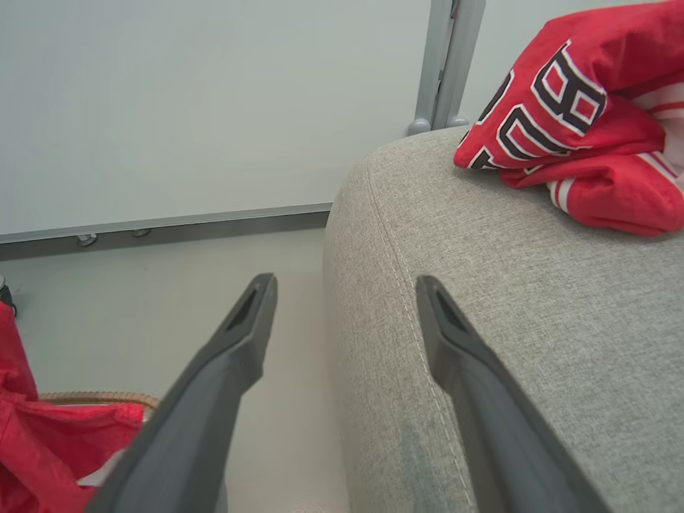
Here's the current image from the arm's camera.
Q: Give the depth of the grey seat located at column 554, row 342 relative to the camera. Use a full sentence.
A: The grey seat located at column 554, row 342 has a depth from the camera of 0.168m.
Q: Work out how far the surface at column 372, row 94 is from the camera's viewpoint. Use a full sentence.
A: Along the camera's viewing axis, the surface at column 372, row 94 is 0.559m out.
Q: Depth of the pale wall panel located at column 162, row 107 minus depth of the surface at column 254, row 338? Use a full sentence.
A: The distance from the camera to the pale wall panel located at column 162, row 107 exceeds that to the surface at column 254, row 338 by 0.429m.
